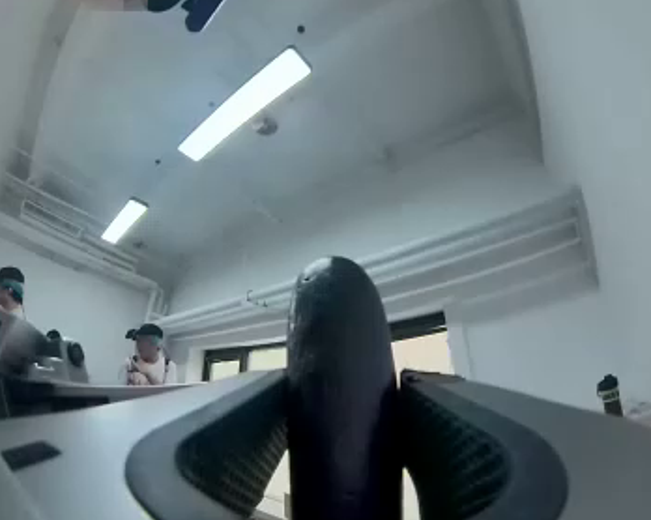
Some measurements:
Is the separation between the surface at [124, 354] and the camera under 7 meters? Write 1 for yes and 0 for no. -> 1
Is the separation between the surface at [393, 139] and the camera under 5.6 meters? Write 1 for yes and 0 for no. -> 1
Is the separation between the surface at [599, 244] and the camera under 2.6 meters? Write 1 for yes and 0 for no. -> 1
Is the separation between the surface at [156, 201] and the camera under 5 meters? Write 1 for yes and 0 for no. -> 1
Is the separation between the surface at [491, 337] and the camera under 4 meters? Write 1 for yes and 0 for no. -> 1
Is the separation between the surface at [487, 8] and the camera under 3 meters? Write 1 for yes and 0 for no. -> 1
